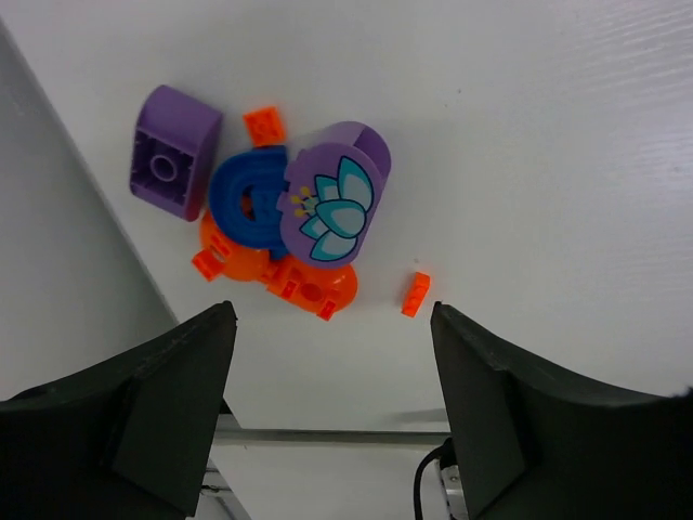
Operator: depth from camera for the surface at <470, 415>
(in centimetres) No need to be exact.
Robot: About 10 cm
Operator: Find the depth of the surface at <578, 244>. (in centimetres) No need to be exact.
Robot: About 20 cm
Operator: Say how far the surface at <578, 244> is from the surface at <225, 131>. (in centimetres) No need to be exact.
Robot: About 18 cm
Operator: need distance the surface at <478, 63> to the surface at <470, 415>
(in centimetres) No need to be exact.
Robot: About 14 cm
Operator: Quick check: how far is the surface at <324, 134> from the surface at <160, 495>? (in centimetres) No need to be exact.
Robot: About 15 cm
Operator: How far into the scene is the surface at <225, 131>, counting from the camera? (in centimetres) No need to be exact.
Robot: About 21 cm
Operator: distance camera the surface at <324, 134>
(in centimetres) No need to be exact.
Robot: About 19 cm
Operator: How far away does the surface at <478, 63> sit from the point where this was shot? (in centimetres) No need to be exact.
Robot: About 17 cm
